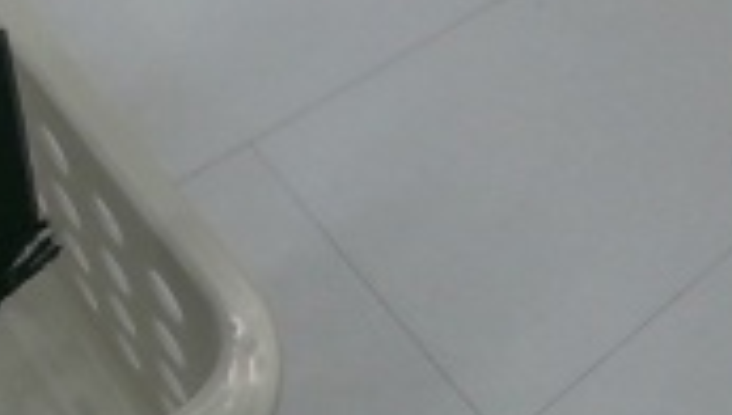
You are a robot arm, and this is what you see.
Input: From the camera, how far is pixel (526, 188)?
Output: 9.0 in
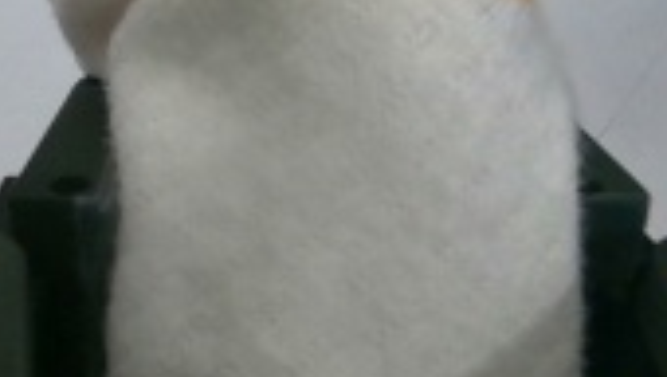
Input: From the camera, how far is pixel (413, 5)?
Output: 2.8 in
